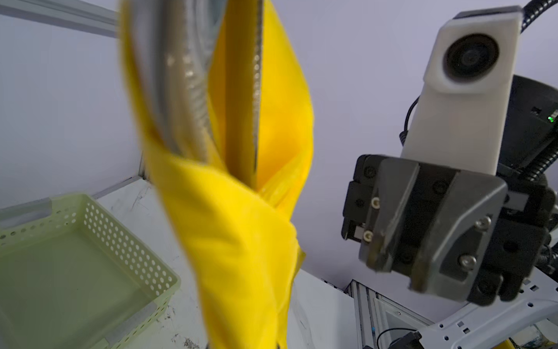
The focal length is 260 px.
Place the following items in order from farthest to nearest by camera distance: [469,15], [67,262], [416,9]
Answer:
[416,9], [67,262], [469,15]

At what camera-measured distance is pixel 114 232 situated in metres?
0.469

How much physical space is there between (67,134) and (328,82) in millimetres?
587

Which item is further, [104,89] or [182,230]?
[104,89]

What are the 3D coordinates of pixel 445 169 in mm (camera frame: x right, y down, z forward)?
(96, -2, 170)

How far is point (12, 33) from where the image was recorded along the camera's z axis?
1.137ft

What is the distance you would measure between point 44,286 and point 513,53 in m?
0.598

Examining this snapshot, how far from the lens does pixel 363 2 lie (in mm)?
606

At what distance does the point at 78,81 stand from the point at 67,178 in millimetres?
205

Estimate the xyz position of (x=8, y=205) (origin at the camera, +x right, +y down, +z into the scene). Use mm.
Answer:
(-507, 54, 421)

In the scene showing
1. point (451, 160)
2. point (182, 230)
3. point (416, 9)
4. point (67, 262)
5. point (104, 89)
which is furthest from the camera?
point (416, 9)

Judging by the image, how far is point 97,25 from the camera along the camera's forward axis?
457 millimetres

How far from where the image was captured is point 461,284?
0.498 ft

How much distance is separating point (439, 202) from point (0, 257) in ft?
2.030

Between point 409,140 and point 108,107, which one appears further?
point 108,107

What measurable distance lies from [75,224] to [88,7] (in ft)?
1.271

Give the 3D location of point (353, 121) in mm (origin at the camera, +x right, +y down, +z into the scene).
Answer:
(172, -117, 675)

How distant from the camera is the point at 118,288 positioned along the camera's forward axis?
1.439 ft

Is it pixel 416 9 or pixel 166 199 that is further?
pixel 416 9

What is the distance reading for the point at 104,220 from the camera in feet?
1.556

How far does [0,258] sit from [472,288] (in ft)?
2.058

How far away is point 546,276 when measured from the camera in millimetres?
402

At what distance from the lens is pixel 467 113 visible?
0.167m
